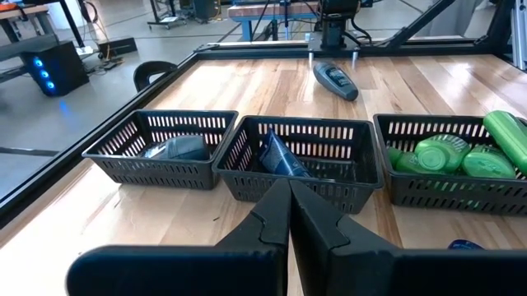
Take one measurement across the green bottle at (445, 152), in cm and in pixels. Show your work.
Actual size ≈ 4.5 cm
Opposite edges: (415, 149), (465, 155)
Apparent size = √((465 − 415)² + (155 − 149)²) = 50 px
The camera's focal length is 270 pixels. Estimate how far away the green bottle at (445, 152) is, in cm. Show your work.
Depth = focal length × actual size / apparent size = 270 × 4.5 / 50 = 24.3 cm
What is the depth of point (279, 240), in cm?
6.1
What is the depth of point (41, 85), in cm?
322.0
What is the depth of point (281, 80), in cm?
59.1
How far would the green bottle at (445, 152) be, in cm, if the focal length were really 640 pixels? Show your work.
Depth = focal length × actual size / apparent size = 640 × 4.5 / 50 = 57.6 cm
